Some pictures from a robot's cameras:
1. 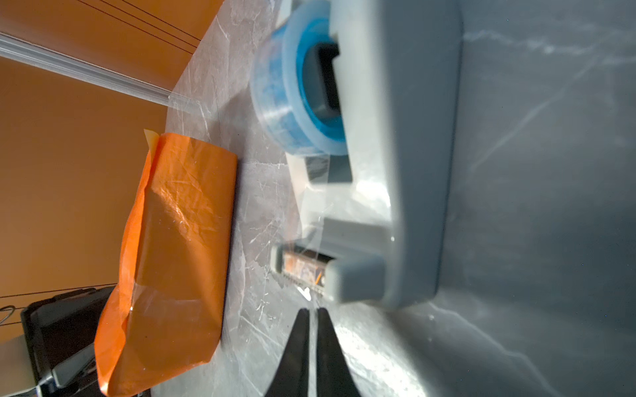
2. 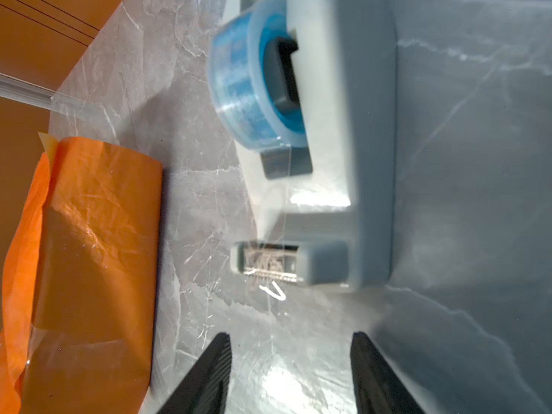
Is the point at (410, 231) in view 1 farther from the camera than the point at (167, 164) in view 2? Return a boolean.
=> False
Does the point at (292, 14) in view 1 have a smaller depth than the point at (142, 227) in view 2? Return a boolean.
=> True
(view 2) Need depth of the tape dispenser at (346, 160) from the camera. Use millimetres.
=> 77 mm.
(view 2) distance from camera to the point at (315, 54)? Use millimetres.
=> 72 mm.
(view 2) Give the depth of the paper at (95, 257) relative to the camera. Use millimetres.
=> 192 mm.
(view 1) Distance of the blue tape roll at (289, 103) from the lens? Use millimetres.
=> 62 mm.
